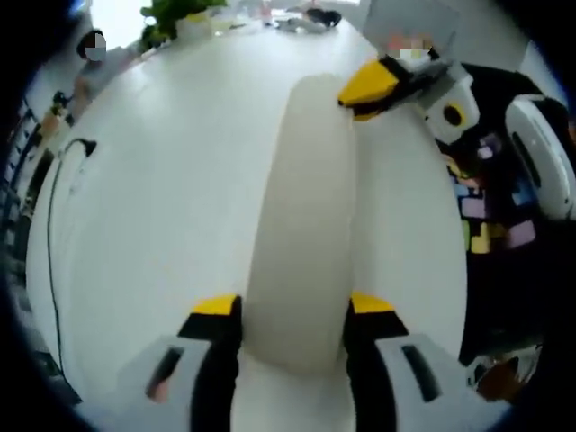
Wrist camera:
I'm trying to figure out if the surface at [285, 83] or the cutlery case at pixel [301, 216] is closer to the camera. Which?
The cutlery case at pixel [301, 216].

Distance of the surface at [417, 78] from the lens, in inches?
About 4.2 in.

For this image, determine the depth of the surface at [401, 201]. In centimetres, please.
About 15.6 cm.

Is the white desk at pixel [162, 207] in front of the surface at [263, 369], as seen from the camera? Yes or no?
No.

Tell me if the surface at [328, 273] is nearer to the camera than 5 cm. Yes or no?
No.

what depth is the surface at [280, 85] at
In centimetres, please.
About 22.6 cm.

